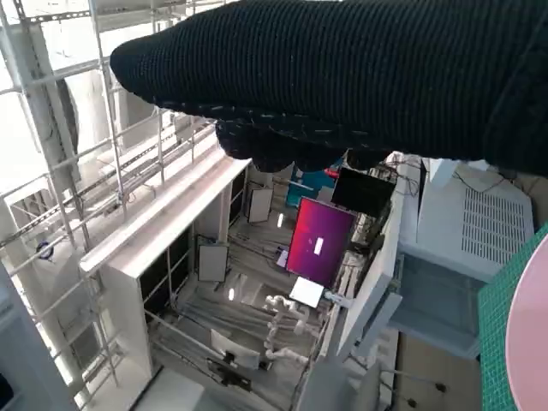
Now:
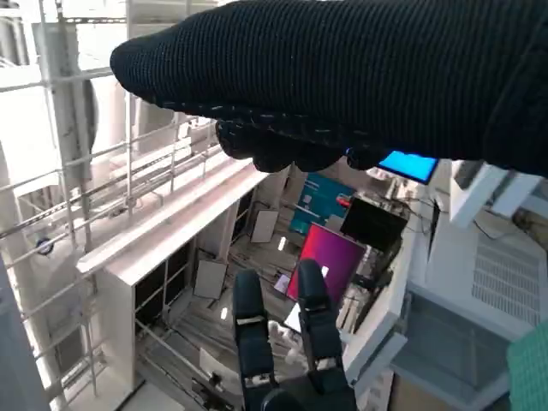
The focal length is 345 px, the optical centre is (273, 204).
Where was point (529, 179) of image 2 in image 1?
hidden
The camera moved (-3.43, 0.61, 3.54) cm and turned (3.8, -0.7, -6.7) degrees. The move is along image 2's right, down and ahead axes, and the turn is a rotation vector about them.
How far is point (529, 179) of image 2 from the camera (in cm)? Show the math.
Match in image 1: hidden, so can't triangulate
Depth ≈ 97.3 cm
